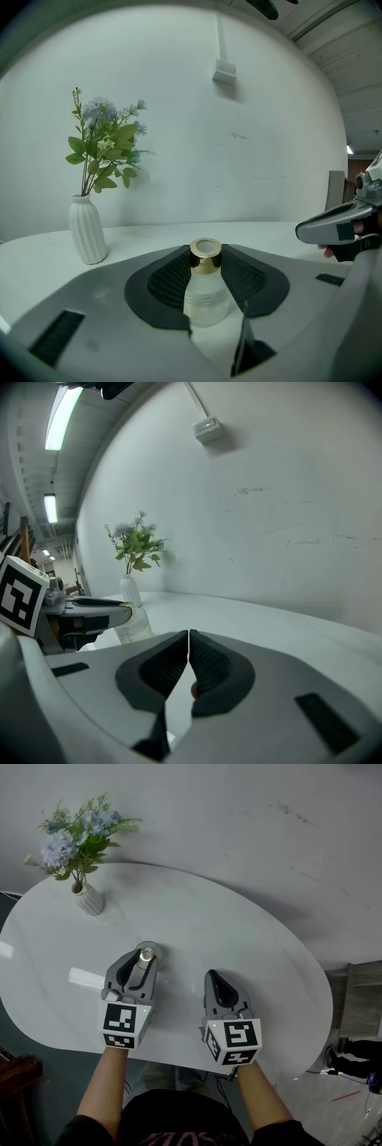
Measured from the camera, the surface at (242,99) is 33.8 cm away.
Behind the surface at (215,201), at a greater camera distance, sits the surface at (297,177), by 6.1 cm.
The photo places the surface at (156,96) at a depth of 29.3 cm.
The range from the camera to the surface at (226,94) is 32.6 cm.
